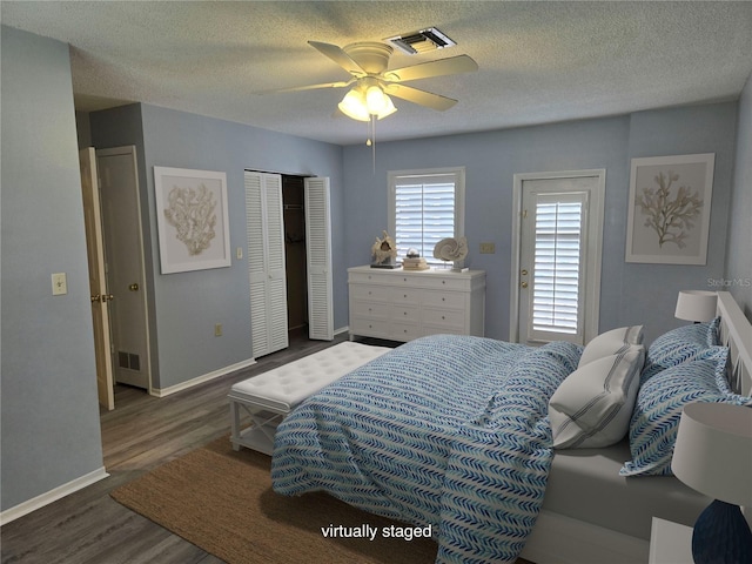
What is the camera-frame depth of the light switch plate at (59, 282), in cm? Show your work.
Opposite edges: (59, 272), (59, 295)
True size parallel to the image plane ≈ 12.4 cm
Size in the image = 295 - 272 = 23 px
Focal length ≈ 470 px
Distance from the camera = focal length × true size / size in the image = 470 × 12.4 / 23 = 253.4 cm
